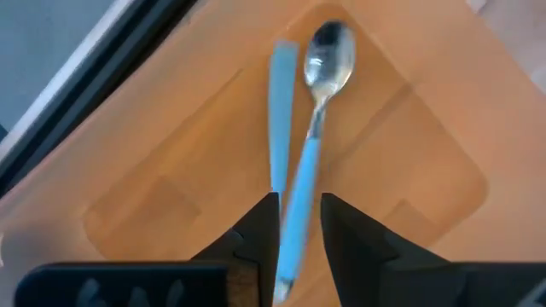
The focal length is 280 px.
The estimate for the length of the light blue handle seen at 300,201 is 9.1 centimeters.
In reality, the light blue handle seen at 300,201 is 1.6 centimeters wide.
Relative to the camera, the silver-headed spoon sits at a depth of 16.3 centimeters.
